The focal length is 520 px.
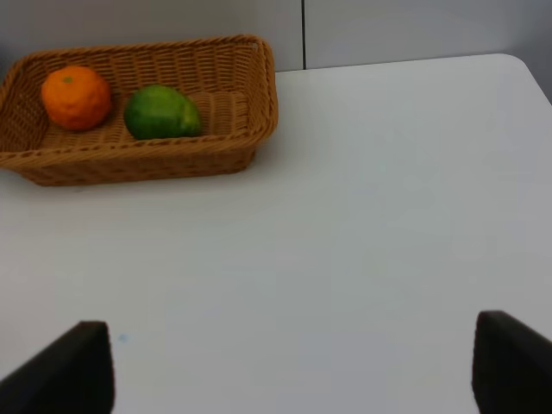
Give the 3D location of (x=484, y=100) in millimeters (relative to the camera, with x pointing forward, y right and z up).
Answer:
(639, 249, 130)

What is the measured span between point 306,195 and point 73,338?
0.44m

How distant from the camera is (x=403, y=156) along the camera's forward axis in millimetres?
576

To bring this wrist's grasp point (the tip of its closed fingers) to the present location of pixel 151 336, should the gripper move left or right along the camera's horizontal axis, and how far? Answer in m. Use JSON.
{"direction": "left", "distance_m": 0.107}

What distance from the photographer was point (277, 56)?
2.270 ft

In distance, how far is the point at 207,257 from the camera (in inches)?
19.32

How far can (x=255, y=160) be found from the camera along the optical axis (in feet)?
1.91

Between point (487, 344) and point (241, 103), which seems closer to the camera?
point (487, 344)

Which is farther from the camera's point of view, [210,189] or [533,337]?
[210,189]

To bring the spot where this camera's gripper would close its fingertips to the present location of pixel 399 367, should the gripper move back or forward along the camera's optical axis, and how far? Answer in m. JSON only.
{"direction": "forward", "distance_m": 0.286}

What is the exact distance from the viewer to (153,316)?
45.0cm

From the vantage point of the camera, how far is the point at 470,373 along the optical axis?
1.316 ft

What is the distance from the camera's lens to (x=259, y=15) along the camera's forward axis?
648 millimetres

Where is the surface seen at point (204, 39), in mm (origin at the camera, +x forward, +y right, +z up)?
(635, -88, 203)

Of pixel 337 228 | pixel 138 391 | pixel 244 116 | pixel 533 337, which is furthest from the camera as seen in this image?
pixel 244 116

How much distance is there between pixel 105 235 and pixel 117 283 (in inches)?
2.44

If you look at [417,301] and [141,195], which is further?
[141,195]

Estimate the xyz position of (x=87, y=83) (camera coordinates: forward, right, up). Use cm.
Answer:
(58.9, -21.2, 13.9)

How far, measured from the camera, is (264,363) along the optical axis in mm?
414

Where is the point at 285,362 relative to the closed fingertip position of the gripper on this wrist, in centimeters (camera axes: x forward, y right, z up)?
(29.3, 0.4, -9.2)

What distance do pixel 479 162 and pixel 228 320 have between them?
1.038 feet

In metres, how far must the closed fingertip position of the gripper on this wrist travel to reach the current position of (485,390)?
0.04

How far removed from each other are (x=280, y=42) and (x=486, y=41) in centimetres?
27.1

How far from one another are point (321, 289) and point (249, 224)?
0.10 m

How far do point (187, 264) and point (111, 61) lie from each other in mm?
303

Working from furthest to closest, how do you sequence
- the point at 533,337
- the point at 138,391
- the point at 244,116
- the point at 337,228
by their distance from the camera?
the point at 244,116
the point at 337,228
the point at 138,391
the point at 533,337

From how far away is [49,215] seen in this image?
538 mm
